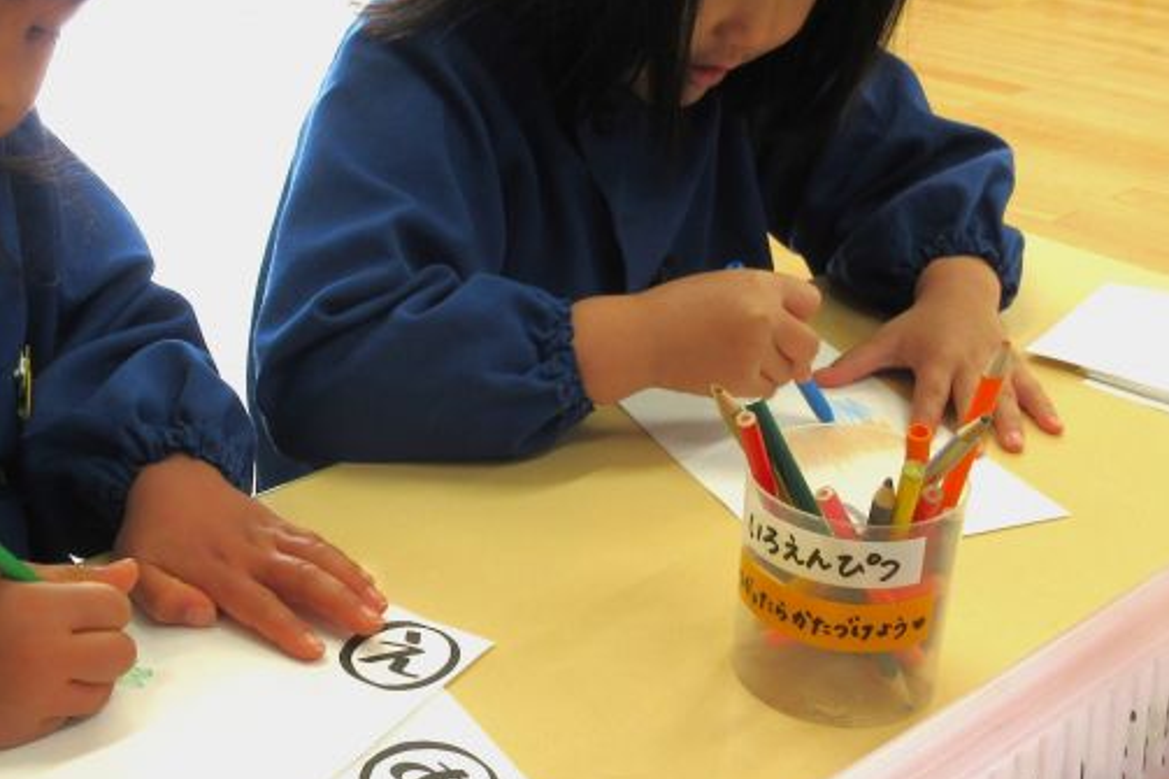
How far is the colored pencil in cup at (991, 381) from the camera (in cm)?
63.7
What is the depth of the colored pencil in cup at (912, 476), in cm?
58.1
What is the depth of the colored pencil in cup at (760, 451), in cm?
61.3
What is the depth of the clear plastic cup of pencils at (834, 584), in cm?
59.8
